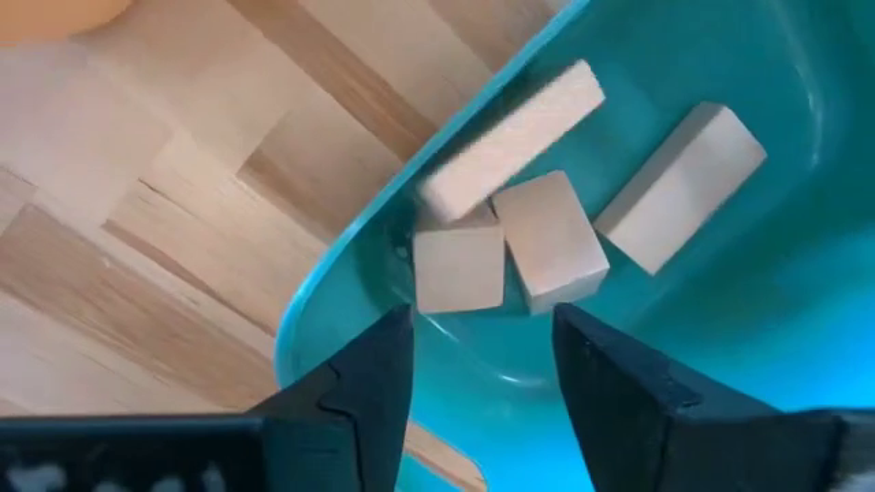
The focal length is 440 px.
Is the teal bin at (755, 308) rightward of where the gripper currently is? yes
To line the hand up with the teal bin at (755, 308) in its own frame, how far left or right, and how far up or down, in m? right: 0.108m, down: 0.025m
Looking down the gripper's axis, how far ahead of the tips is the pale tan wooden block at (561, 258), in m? 0.049m
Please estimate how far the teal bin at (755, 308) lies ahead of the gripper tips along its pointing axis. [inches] 2.1in
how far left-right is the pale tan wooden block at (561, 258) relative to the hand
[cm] right: 3.0cm
